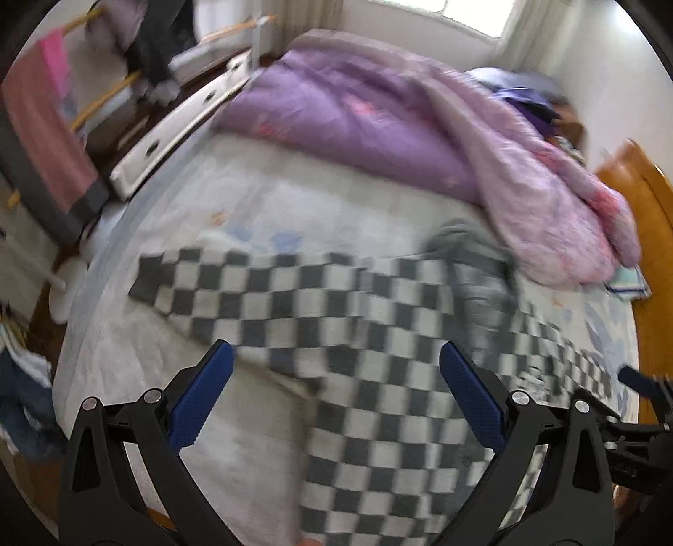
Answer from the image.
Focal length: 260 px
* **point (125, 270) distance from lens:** 393 mm
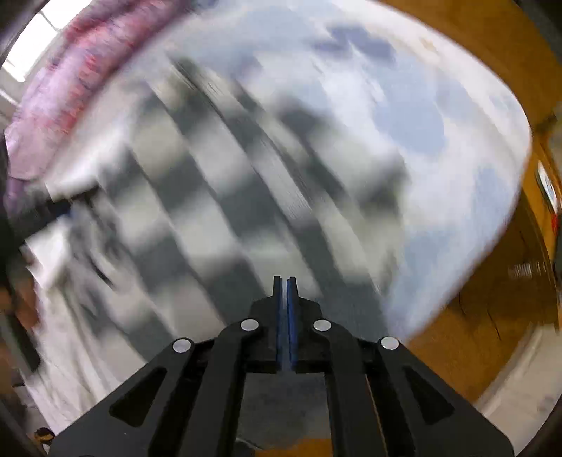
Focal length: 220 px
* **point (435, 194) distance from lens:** 212 mm
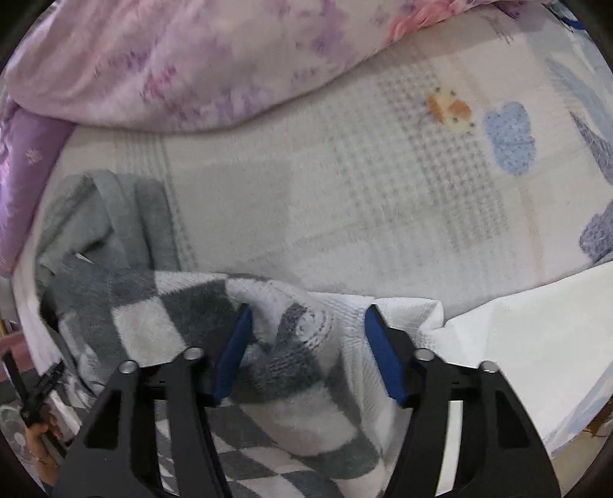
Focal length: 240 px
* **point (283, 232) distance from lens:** 130 mm
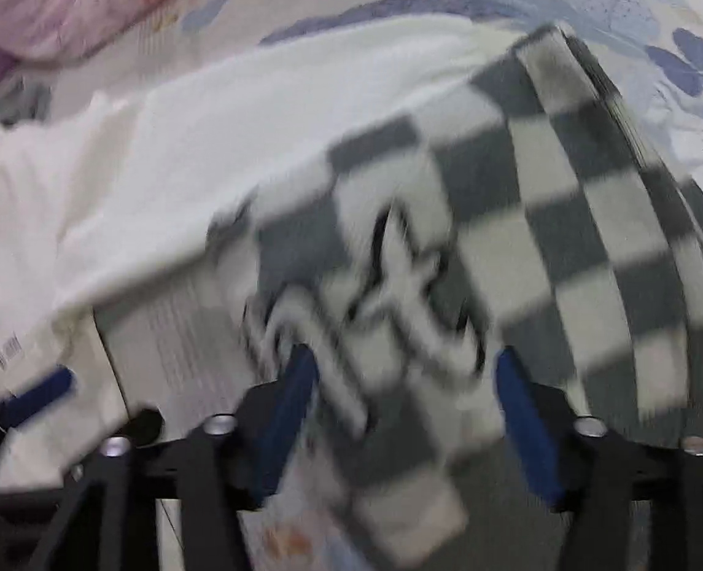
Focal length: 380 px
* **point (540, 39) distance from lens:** 180 mm
